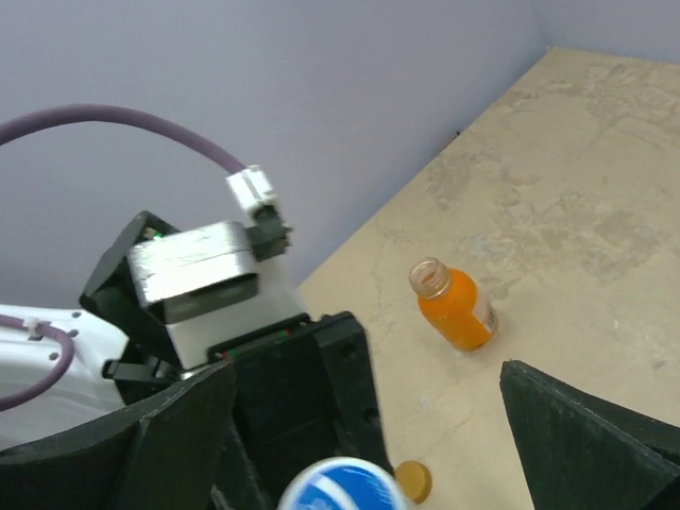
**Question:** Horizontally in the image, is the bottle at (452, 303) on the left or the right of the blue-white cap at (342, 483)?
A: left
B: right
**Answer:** B

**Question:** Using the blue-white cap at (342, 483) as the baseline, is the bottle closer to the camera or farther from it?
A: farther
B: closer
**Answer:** A

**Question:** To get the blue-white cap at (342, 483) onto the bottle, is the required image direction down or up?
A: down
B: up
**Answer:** B

